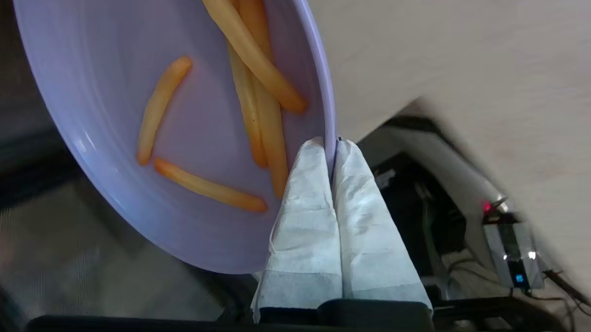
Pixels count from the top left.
How much depth separates the point at (502,47) from the point at (441,161)?
[A] 3.6 in [B] 2.2 in
[B]
How much depth separates the point at (195,218) from the point at (575,267)?
[A] 1.9 in [B] 1.1 in [C] 0.7 in
[A]
How much depth separates the point at (235,242) from the point at (482,114)?
[A] 2.0 in [B] 1.2 in
[A]
distance camera the point at (589,44)
[A] 16.1 in [B] 7.5 in
[B]
I want to know how far the point at (441,161) is from the point at (195,218).
[A] 8.0 in [B] 4.4 in
[A]
